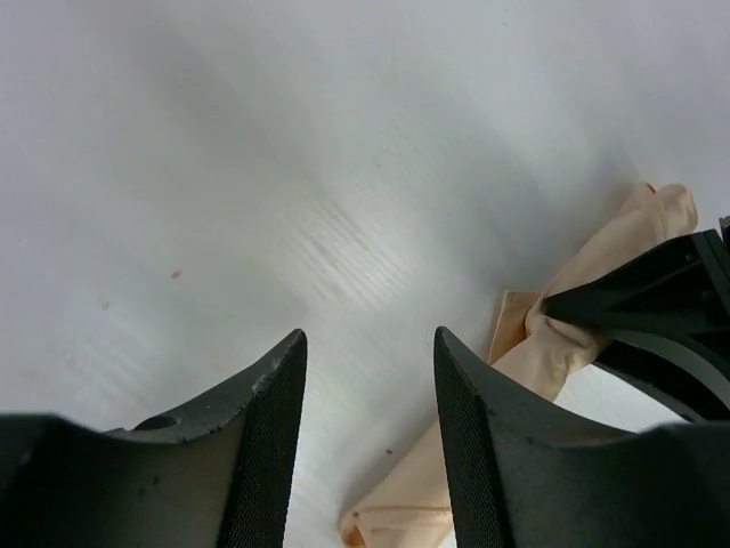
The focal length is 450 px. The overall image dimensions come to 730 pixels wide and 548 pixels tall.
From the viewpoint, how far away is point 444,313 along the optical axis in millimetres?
241

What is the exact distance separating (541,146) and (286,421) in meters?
0.22

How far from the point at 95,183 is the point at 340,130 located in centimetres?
10.6

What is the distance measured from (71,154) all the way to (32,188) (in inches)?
0.74

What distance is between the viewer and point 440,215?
0.23 m

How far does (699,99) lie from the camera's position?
306 mm

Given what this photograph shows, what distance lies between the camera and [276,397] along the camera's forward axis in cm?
10.1

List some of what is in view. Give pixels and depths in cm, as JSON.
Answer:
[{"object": "roll", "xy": [602, 251], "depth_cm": 26.6}]

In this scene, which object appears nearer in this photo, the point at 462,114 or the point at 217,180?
the point at 217,180

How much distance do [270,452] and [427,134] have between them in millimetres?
180

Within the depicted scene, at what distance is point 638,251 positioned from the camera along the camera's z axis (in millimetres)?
268

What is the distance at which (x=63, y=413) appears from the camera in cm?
17.7

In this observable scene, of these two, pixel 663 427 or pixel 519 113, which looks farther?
pixel 519 113

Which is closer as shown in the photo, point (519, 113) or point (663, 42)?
point (519, 113)

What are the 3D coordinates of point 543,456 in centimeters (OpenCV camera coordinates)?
(2.0, 2.1, 5.3)

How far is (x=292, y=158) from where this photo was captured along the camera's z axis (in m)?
0.20

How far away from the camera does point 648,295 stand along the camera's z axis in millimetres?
216

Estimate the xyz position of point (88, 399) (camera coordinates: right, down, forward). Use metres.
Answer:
(-0.115, 0.050, 0.180)
